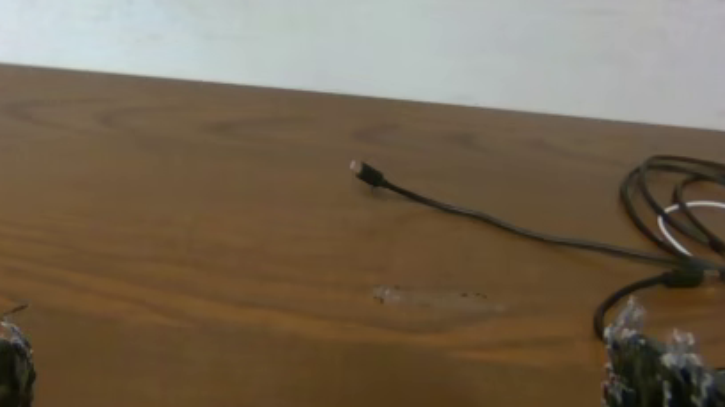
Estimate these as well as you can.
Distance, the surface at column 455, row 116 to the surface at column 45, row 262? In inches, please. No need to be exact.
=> Around 16 inches, point to point.
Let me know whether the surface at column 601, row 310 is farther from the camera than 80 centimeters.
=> no
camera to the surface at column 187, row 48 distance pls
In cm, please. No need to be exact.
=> 58 centimeters, roughly.
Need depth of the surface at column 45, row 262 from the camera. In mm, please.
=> Depth: 348 millimeters.
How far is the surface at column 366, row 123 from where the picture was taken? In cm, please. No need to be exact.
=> 56 centimeters, roughly.
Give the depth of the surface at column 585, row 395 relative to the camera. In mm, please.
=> About 313 millimeters from the camera.
